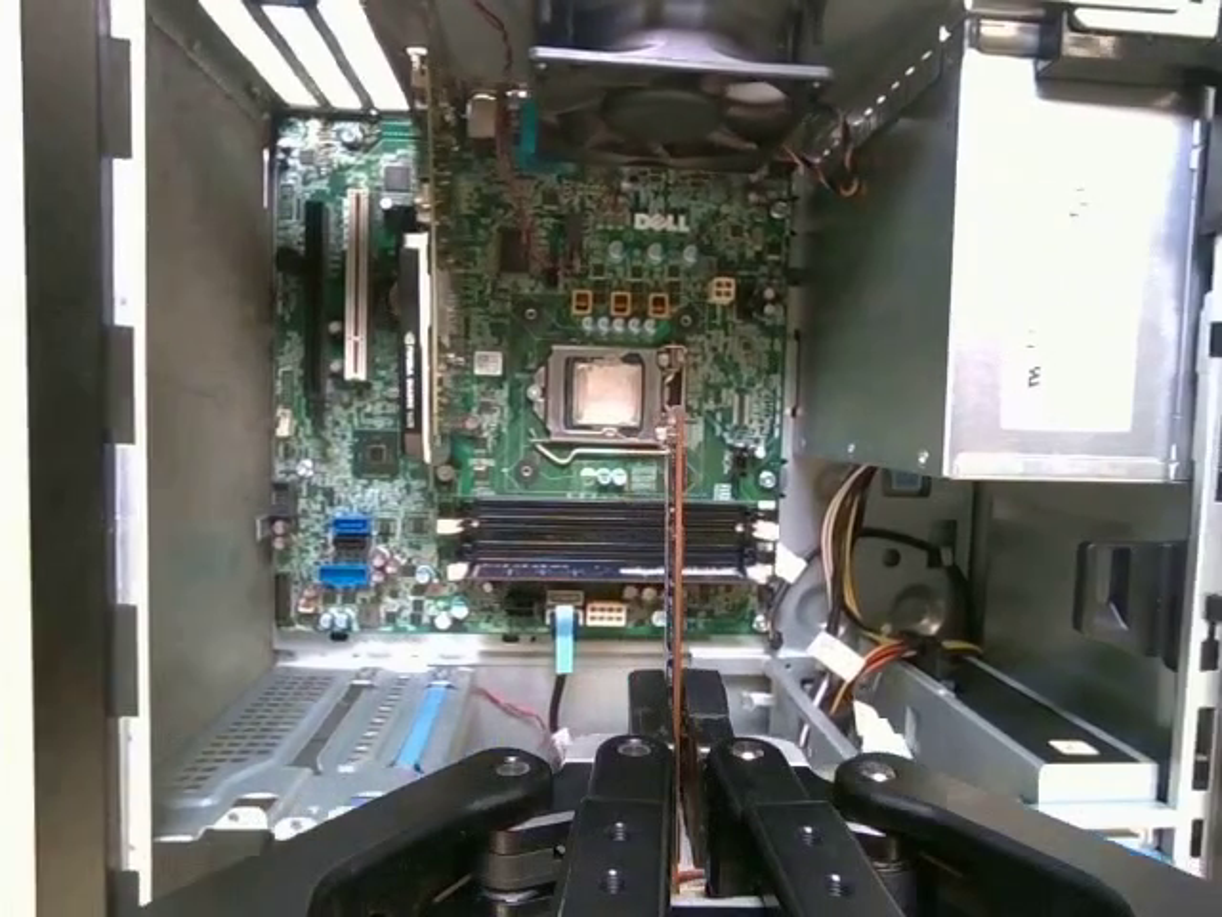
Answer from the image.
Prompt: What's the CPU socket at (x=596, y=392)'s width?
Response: 4.4 centimeters

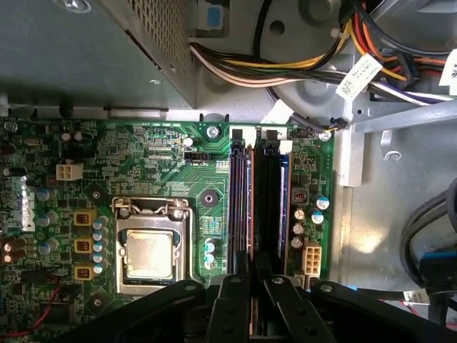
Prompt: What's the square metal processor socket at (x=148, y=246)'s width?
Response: 3.1 centimeters

